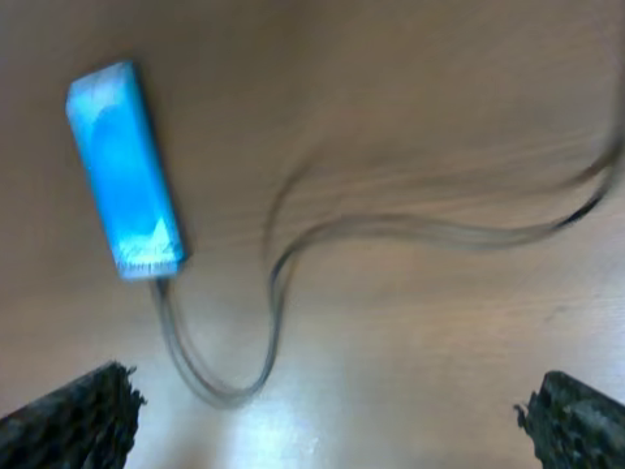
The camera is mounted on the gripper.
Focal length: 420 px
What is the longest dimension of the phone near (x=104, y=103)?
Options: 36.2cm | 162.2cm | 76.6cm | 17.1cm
17.1cm

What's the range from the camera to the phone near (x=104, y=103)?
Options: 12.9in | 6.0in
12.9in

